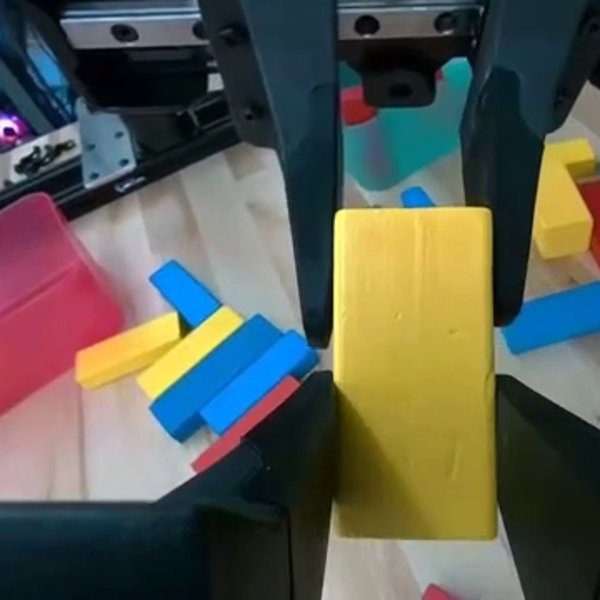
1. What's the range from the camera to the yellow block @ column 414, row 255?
0.099 m
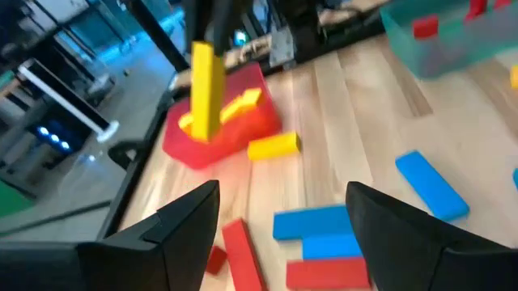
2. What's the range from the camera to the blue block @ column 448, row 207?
0.228 m
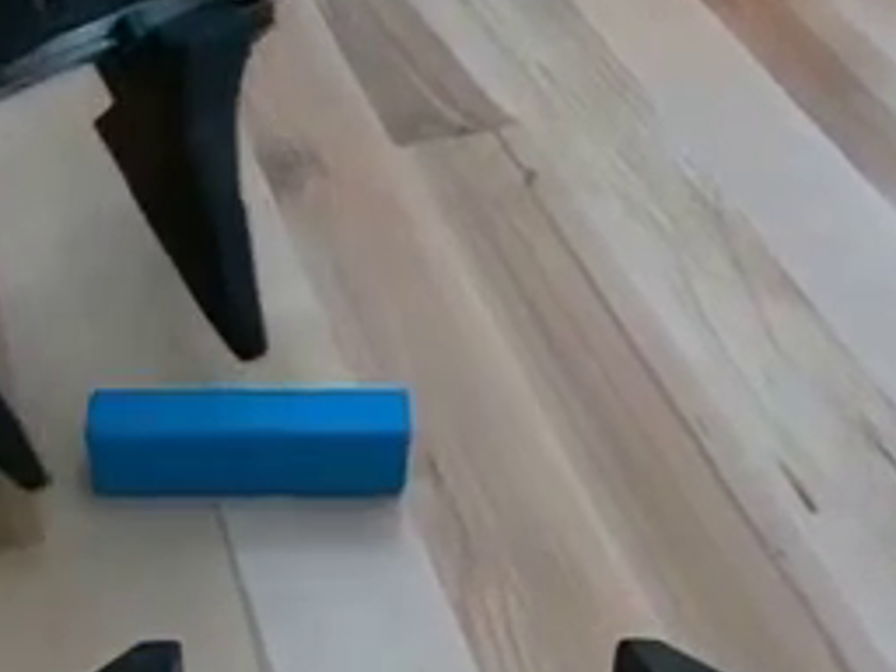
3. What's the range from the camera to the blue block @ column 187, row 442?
0.269 m
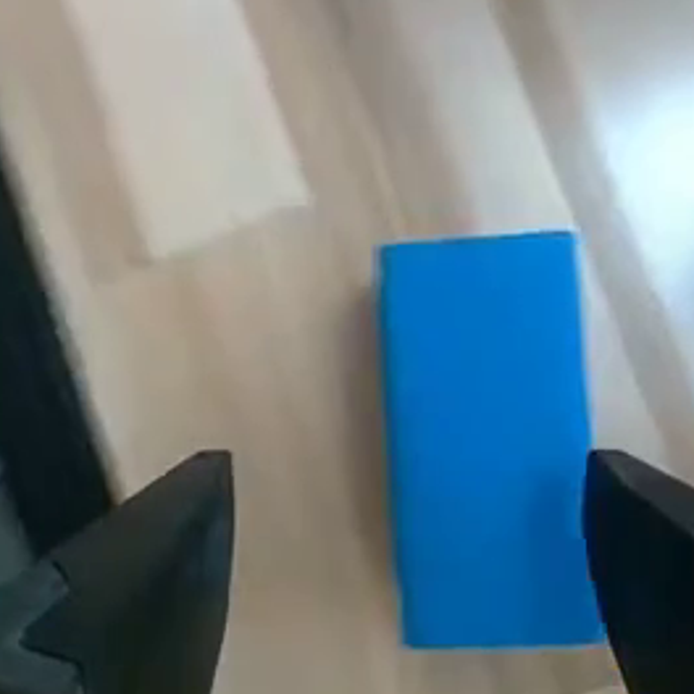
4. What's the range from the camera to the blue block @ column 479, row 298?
0.130 m
